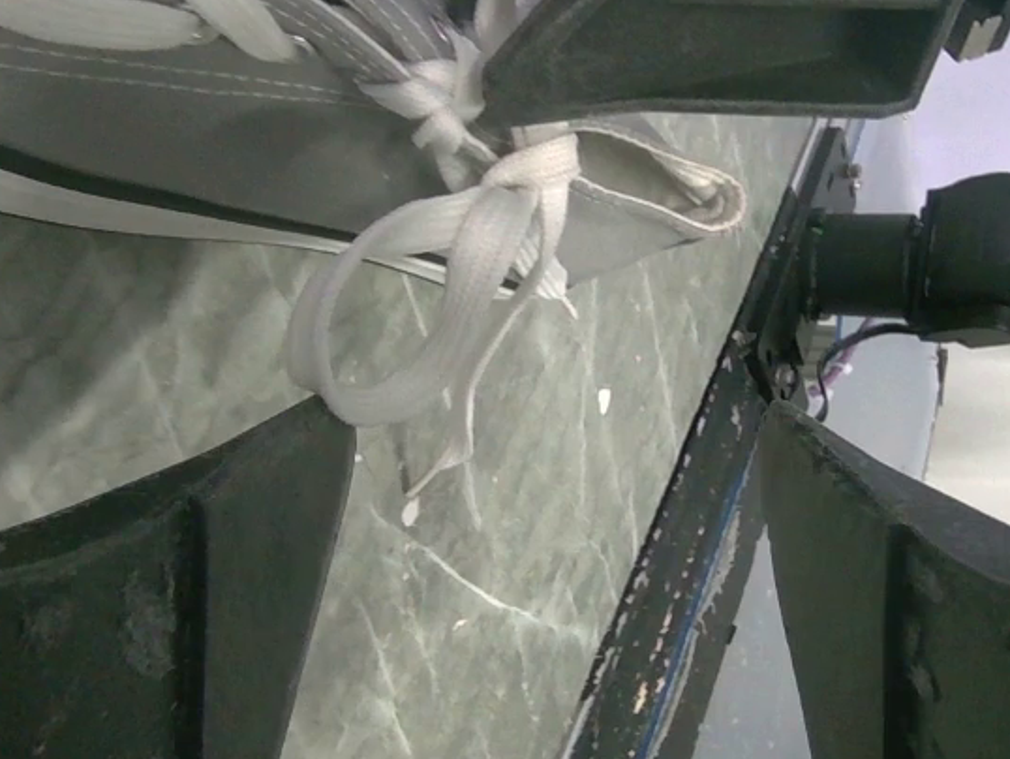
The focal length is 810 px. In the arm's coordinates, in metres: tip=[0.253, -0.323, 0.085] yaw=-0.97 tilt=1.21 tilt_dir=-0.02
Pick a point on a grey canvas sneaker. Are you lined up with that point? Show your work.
Grey canvas sneaker: at (137, 47)
Going straight down, the gripper lands at: (279, 382)
Gap right in the image ≈ -0.056 m
Gap up in the image ≈ 0.059 m
Image right, in the arm's axes = (cos(yaw), sin(yaw)) = (cos(-0.97), sin(-0.97)) = (0.565, -0.825)
Image up, in the arm's axes = (-sin(yaw), cos(yaw)) = (0.825, 0.565)
Move = gap right × image right + gap up × image up = -0.056 × (0.565, -0.825) + 0.059 × (0.825, 0.565) = (0.017, 0.080) m
Target = tip + move = (0.253, -0.323) + (0.017, 0.080) = (0.270, -0.243) m
Distance to move = √(0.017² + 0.080²) = 0.082 m
Lined up (within 0.02 m)? 0.082 ≥ 0.02, so no
